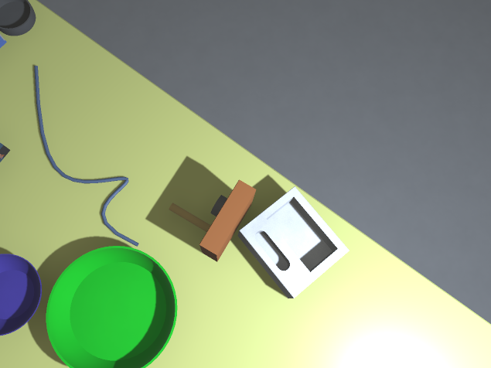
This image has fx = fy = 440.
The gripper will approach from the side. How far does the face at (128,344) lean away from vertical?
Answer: 90 degrees
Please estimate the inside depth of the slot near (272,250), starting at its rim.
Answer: 0.017 m
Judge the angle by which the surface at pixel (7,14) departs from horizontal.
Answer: 0 degrees
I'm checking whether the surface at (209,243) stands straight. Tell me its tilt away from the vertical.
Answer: 90 degrees
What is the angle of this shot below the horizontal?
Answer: 75 degrees
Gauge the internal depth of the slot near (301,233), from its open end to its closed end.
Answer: 0.026 m
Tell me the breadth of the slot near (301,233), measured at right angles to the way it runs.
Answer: 0.044 m
